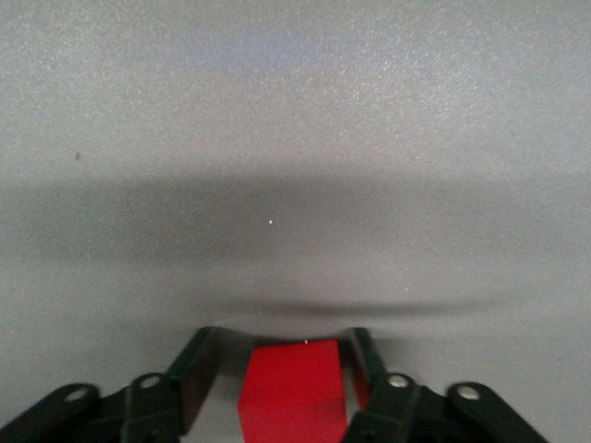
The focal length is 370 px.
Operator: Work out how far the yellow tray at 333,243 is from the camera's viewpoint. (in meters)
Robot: no yellow tray in this image
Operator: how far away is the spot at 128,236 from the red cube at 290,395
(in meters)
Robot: 0.082
